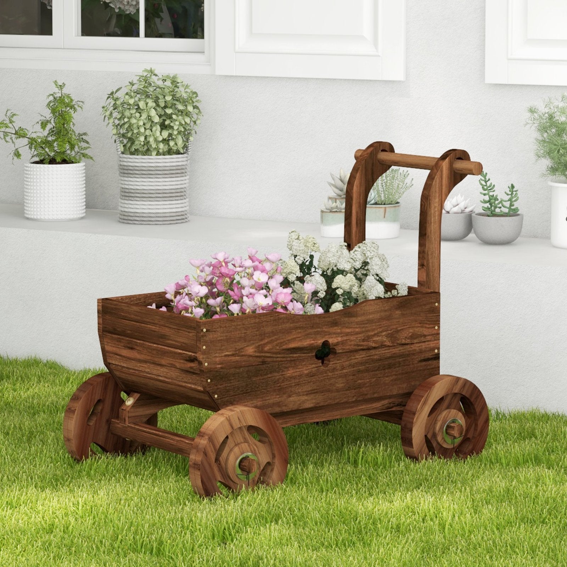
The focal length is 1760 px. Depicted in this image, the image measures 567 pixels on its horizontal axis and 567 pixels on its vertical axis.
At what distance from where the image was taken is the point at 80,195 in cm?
705

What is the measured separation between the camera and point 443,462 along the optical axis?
460 cm

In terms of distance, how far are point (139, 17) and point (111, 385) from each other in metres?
3.14

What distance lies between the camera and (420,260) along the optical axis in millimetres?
4672

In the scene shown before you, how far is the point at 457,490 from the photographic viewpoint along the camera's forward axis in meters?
4.25

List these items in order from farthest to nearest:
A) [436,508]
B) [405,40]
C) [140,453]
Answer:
[405,40], [140,453], [436,508]

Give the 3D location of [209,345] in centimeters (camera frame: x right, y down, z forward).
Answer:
(-17, 14, 405)

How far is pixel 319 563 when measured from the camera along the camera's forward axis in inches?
141

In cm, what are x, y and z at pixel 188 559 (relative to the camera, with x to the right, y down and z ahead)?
(-19, 56, 360)

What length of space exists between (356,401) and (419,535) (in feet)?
2.38

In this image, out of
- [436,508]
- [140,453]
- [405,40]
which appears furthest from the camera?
[405,40]

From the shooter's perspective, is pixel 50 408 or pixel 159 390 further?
pixel 50 408

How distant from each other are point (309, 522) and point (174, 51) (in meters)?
3.77

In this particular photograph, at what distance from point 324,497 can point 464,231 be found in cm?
219

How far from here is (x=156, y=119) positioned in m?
6.61

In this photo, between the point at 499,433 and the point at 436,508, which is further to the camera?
the point at 499,433

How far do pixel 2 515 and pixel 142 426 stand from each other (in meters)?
0.52

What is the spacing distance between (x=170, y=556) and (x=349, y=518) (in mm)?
501

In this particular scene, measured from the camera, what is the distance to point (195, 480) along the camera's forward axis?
4.07 metres

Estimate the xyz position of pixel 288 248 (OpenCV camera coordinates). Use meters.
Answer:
(0.01, -0.09, 4.74)

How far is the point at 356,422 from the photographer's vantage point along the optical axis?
5318 millimetres

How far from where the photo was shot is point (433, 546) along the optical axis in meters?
3.73

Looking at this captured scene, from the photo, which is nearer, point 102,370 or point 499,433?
point 499,433
